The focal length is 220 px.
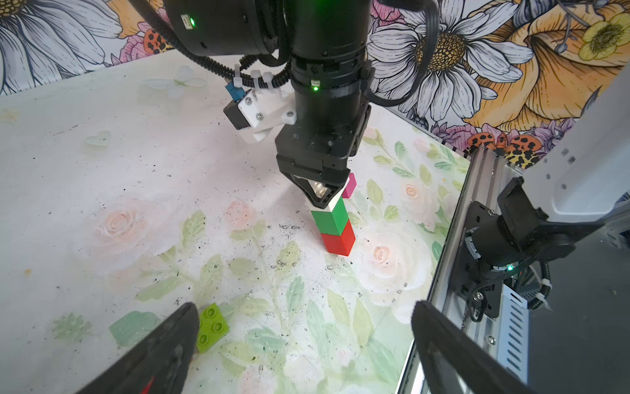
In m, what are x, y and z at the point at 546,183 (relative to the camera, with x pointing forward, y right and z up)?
(0.245, 0.265, 0.007)

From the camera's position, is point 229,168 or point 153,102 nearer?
point 229,168

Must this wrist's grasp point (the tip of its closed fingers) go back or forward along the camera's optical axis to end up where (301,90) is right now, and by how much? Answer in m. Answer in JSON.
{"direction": "forward", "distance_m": 0.075}

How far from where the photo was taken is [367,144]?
47.7cm

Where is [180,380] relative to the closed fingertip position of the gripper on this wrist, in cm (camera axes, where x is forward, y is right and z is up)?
(-1.3, -4.7, -1.6)

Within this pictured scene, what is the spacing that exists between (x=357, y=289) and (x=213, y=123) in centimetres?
37.1

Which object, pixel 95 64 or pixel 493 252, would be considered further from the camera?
pixel 95 64

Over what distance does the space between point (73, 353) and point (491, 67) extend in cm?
78.7

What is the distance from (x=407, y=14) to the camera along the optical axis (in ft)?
1.688

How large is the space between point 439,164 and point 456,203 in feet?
0.315

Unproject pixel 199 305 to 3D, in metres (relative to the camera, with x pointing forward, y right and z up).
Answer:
(0.258, -0.126, -0.125)

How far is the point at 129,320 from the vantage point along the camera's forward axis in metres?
0.238

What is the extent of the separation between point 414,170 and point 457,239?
147 mm

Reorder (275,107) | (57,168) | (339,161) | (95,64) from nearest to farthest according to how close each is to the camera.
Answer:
(339,161) < (275,107) < (57,168) < (95,64)

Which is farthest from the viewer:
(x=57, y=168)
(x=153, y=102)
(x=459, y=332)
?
(x=153, y=102)

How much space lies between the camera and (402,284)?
32.0 cm

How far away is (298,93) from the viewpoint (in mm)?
178

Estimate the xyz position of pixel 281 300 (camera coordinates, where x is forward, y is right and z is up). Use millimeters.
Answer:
(278, -34, -129)

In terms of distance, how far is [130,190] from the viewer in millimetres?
319

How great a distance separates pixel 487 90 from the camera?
0.502 metres

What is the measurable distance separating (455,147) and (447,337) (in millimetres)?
615

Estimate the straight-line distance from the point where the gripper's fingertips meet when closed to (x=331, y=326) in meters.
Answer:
0.209

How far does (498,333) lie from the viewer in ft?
1.005

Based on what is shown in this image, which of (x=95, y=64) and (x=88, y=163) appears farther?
(x=95, y=64)

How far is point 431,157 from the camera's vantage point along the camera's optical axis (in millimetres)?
497

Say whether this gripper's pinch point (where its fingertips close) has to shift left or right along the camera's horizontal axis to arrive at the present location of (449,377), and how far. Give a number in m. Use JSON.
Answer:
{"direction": "right", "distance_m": 0.051}

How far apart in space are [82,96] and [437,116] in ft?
2.552
